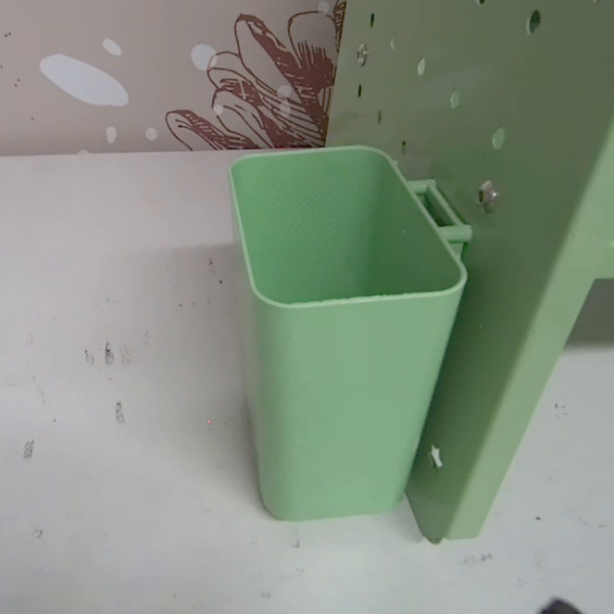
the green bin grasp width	2.3 inches
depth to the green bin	6.9 inches
